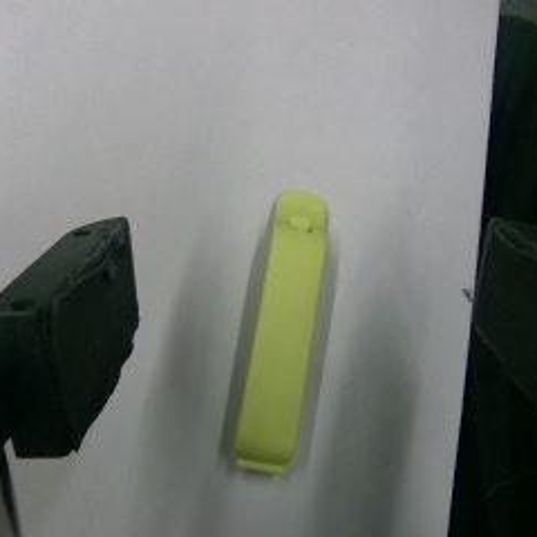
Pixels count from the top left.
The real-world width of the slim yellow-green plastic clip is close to 13 millimeters.
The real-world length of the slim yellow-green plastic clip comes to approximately 68 millimeters.
